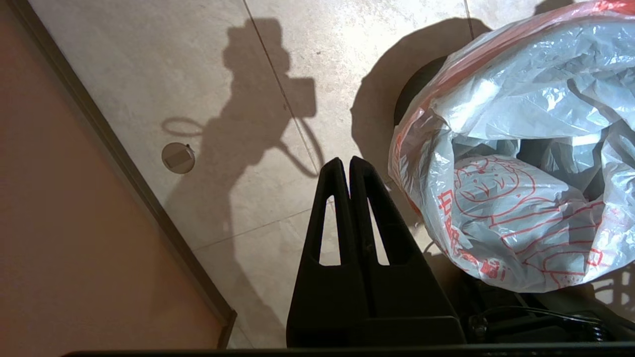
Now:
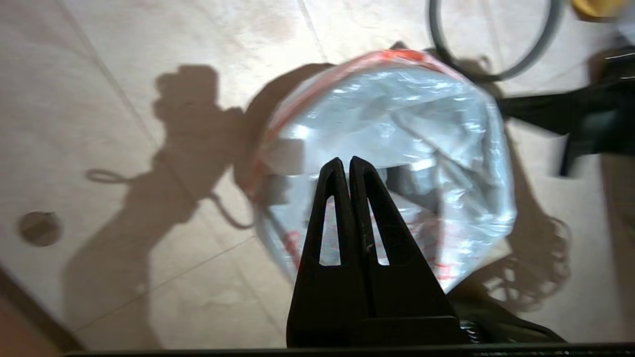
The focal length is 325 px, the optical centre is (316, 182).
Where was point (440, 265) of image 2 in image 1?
[595, 250]
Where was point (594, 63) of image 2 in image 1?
out of view
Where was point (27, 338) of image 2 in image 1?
[163, 248]
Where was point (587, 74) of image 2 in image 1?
out of view
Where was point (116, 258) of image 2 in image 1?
[234, 193]
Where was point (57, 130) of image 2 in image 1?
[201, 69]
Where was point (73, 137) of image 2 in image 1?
[214, 77]
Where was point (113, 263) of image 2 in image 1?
[231, 197]
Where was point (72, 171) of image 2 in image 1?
[208, 109]
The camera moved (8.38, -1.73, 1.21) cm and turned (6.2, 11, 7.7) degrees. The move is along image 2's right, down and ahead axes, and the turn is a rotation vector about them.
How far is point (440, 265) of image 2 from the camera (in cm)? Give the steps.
Match in image 1: (595, 250)
Lens distortion: small
Corrected for the turn = (595, 250) rotated by (-6.2, -11, -7.7) degrees = (513, 246)
Disparity in x = 513 − 440 = 73 px
Pixels from centre = 513 − 316 = 197 px
Depth = (focal length × move right − pixels from centre × move ahead) ÷ disparity = (325 × 8.38 − 197 × 1.21) ÷ 73 = (2723.5 − 238.37) ÷ 73 = 2485.13 ÷ 73 = 34.0 cm
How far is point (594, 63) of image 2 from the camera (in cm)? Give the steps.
Match in image 1: out of view, so can't triangulate
Depth by eye ≈ 60.3 cm
